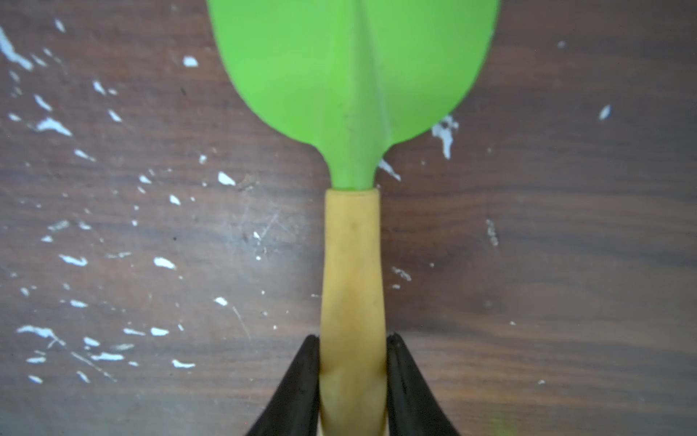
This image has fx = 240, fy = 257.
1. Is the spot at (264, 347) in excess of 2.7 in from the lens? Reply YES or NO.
YES
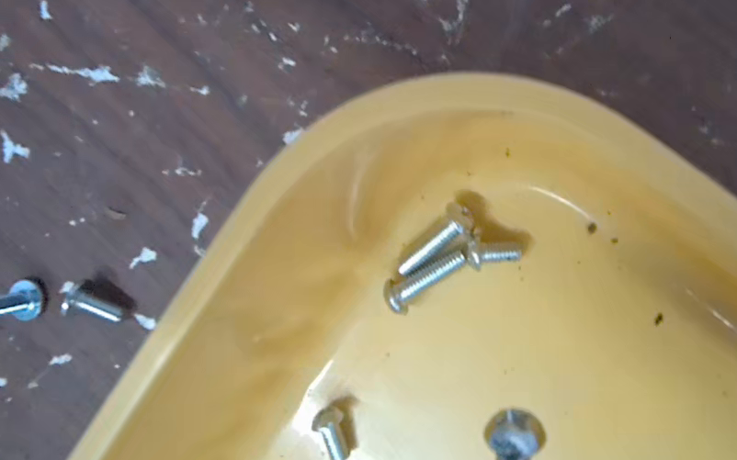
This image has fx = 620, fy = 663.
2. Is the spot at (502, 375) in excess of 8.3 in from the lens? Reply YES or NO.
NO
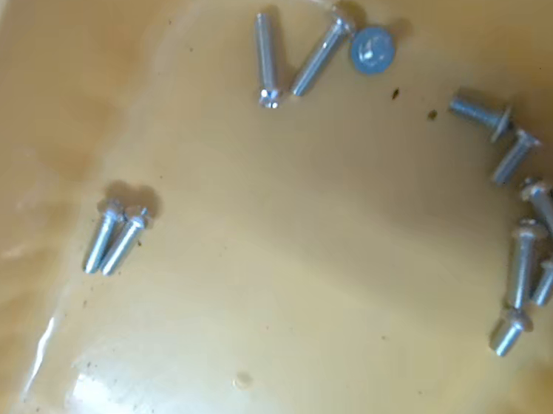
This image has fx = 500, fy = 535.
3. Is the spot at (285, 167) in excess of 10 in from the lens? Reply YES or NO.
NO
